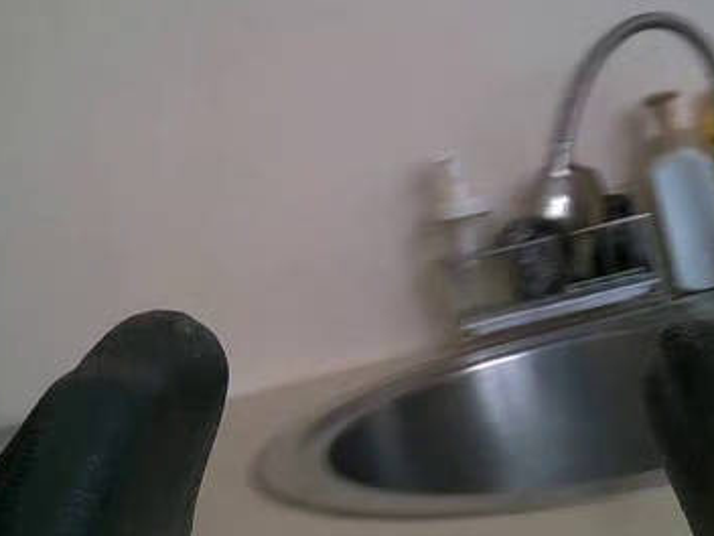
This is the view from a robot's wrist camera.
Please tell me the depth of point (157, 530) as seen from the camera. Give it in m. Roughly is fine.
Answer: About 0.08m.
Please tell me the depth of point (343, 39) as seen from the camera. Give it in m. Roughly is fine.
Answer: About 0.83m.
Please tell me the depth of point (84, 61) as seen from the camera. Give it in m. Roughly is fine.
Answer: About 0.85m.
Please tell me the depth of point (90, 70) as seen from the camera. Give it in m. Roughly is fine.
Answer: About 0.85m.
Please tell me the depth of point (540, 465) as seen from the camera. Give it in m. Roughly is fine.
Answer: About 0.71m.
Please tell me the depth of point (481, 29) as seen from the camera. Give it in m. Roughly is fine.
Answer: About 0.82m.
